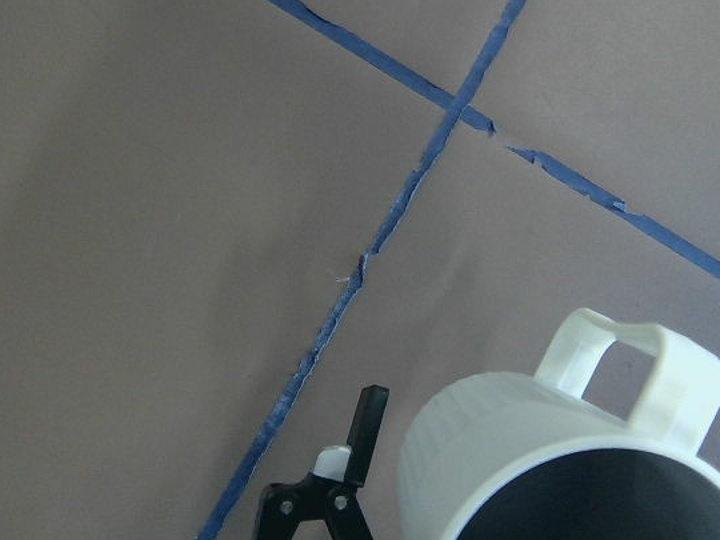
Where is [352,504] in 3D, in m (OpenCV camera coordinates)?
(-0.003, 0.083, 0.220)

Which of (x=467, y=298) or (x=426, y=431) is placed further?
(x=467, y=298)

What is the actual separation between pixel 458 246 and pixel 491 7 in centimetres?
14.8

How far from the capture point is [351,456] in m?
0.23

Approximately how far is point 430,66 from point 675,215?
18.4cm

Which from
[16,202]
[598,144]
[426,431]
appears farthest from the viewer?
[598,144]

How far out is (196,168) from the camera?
36.6cm

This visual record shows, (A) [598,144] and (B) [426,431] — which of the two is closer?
(B) [426,431]

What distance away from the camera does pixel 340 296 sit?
1.234 ft

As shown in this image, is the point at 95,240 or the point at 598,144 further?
the point at 598,144

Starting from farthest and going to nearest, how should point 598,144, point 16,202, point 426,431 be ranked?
point 598,144
point 16,202
point 426,431

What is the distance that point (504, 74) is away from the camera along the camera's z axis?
14.91 inches

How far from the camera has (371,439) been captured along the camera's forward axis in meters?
0.24

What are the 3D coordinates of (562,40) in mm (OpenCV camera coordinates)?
(126, -143, 381)

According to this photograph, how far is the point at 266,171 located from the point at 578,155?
0.637ft

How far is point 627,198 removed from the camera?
1.277ft

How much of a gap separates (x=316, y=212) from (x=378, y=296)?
63 millimetres

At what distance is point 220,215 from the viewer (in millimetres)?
368

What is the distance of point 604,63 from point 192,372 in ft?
1.04

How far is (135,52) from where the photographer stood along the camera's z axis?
14.15 inches

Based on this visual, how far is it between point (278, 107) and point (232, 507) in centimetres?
24.0

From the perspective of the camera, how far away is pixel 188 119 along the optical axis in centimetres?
36.4

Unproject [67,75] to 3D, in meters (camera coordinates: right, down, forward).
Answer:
(-0.167, -0.111, 0.357)
